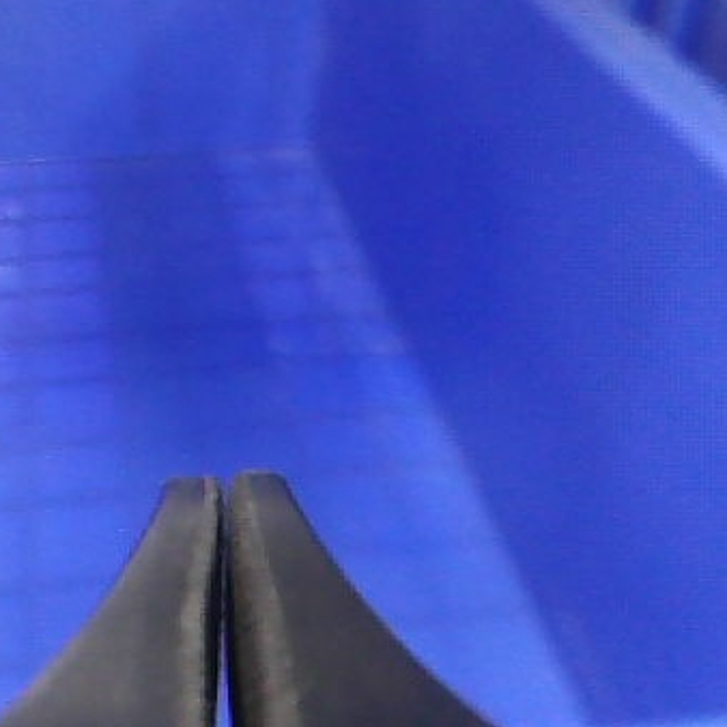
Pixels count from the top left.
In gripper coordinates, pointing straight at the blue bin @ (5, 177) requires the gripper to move down.
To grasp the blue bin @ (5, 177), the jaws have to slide left.
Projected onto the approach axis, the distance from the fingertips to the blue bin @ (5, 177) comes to 43 cm.
